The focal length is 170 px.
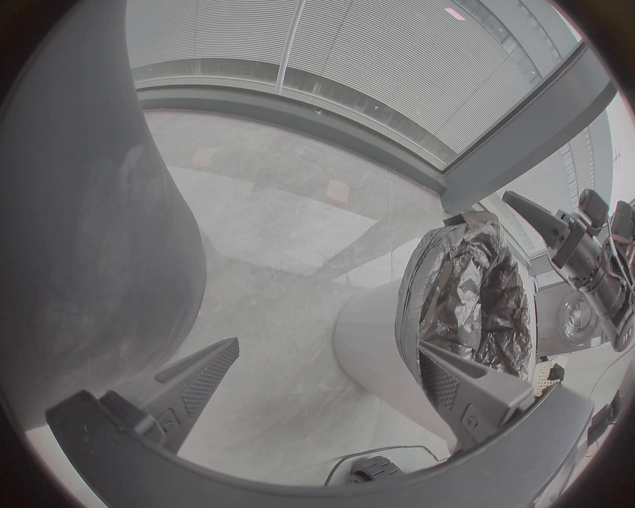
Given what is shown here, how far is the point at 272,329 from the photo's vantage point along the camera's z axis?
0.266 meters

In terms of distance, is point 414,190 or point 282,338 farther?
point 414,190

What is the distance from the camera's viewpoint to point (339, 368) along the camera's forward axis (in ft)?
0.899

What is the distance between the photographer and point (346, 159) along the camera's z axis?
1.217 ft

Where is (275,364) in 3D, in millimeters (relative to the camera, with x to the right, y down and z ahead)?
(-70, 179, 249)

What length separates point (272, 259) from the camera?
29.3 centimetres

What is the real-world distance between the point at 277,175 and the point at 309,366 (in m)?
0.349

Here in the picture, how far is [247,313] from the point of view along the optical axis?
0.858 ft

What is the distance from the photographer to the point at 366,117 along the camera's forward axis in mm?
387

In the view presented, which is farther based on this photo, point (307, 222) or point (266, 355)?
point (307, 222)

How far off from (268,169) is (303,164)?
7.4 cm

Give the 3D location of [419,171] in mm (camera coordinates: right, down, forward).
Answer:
(288, -239, 411)

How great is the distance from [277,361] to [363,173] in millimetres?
427

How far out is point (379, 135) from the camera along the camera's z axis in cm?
39.8

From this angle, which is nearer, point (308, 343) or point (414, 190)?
point (308, 343)

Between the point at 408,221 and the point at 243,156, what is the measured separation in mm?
383

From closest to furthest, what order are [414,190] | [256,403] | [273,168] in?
[256,403] → [273,168] → [414,190]

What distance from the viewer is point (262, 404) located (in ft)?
0.721

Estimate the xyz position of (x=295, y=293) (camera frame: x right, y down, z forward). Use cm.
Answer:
(-3.8, 6.5, 29.5)

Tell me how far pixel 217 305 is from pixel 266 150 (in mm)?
305

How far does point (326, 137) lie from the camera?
369mm

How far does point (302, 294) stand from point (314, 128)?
37.6cm

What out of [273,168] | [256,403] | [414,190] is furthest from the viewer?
[414,190]
